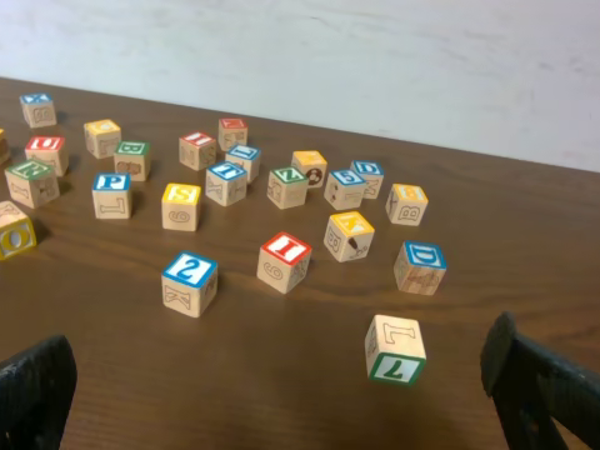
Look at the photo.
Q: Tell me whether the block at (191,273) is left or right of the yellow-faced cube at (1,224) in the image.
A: Right.
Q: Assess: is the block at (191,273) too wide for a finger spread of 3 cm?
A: Yes.
